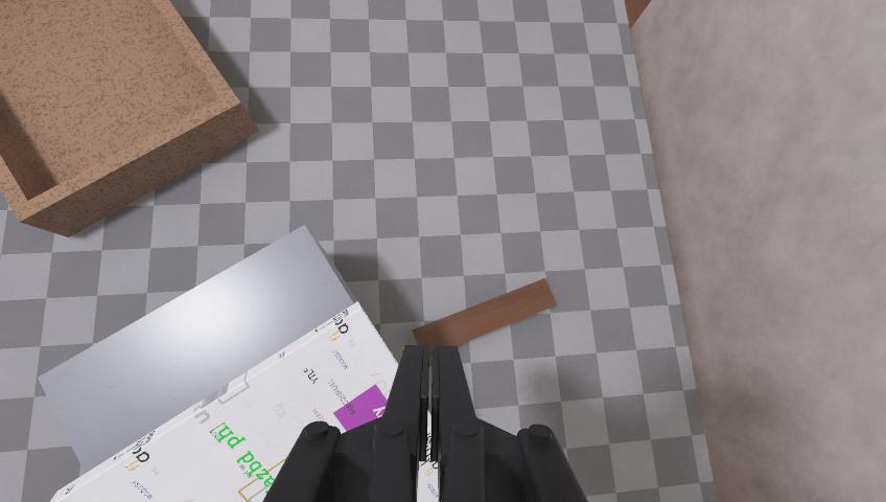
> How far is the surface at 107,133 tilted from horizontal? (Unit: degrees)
0
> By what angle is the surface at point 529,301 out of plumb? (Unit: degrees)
90
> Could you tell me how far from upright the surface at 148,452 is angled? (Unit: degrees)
63
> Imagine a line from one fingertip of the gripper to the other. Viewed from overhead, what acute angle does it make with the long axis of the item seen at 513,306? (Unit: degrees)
22
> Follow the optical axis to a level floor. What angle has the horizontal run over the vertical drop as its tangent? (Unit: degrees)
14
